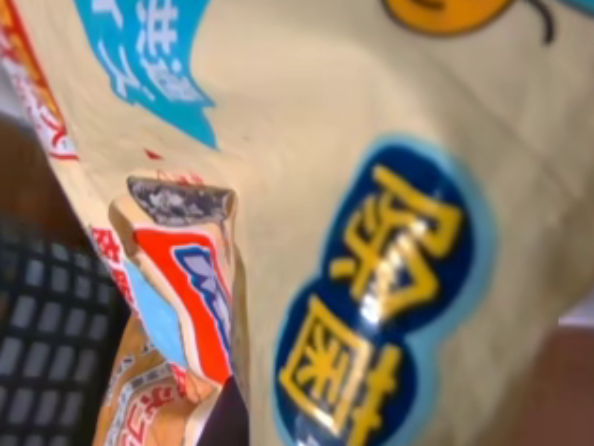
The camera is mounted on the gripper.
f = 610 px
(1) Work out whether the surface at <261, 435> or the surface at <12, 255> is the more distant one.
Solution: surface at <12, 255>
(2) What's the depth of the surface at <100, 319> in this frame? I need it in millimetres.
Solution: 517
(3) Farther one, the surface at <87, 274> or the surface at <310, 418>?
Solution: surface at <87, 274>
